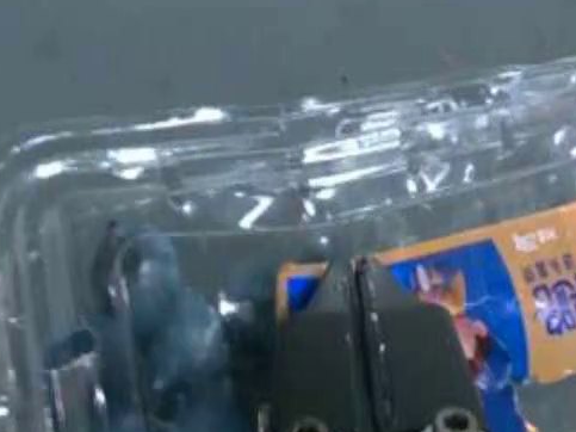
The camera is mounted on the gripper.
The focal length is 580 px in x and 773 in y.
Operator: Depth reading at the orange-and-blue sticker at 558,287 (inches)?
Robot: 6.5 inches
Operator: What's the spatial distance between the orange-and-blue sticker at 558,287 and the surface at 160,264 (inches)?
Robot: 4.4 inches
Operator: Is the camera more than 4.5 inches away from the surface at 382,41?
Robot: Yes
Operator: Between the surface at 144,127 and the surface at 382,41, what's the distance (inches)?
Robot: 4.0 inches
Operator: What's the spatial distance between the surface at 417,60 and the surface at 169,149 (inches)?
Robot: 4.2 inches
